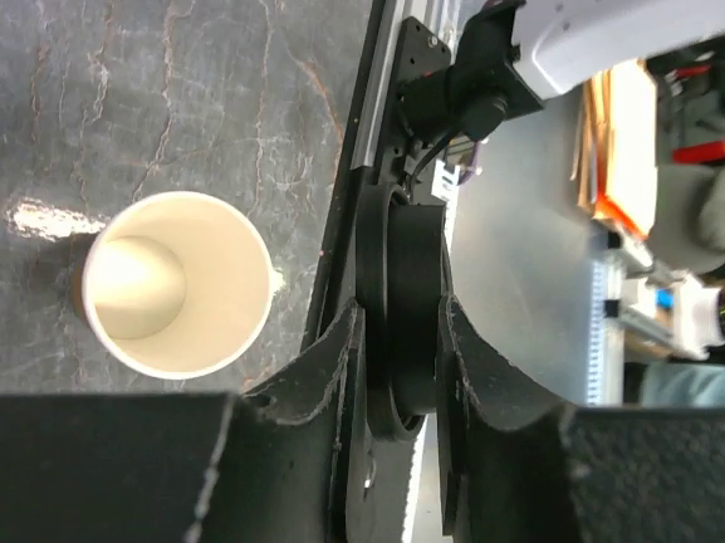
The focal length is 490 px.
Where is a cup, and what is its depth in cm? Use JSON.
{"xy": [180, 279], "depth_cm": 31.3}
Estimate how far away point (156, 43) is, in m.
0.322
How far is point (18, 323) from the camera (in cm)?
25.7
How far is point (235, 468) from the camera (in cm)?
4.4
